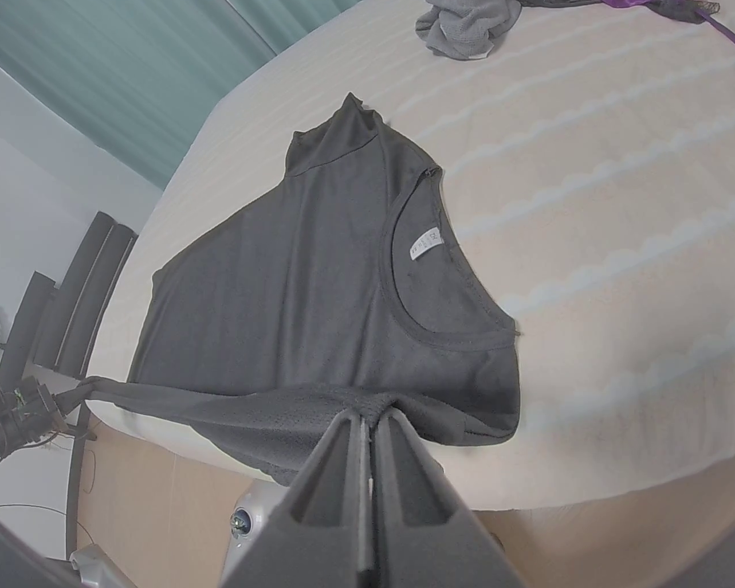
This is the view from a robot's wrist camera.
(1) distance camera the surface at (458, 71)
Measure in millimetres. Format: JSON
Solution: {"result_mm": 334}
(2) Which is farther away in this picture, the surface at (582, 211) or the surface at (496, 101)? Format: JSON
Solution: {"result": "surface at (496, 101)"}
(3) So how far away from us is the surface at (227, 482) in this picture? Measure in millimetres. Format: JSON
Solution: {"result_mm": 805}
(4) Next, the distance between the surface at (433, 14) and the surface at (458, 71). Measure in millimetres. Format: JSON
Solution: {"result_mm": 183}
